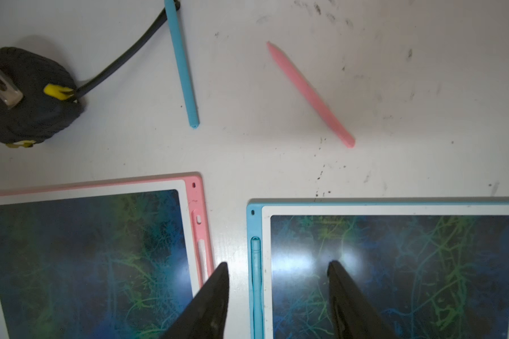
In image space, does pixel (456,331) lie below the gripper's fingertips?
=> Yes
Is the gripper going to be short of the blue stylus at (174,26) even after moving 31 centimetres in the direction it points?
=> No
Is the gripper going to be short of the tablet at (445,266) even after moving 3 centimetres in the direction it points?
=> Yes
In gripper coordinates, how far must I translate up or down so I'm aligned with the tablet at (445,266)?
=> Down by 73 millimetres
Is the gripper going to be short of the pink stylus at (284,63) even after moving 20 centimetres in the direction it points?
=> No
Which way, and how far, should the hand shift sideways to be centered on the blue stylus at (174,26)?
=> Left by 95 millimetres
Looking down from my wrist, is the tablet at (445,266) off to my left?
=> No
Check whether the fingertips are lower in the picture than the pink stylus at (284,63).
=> Yes
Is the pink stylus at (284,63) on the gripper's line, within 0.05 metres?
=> No
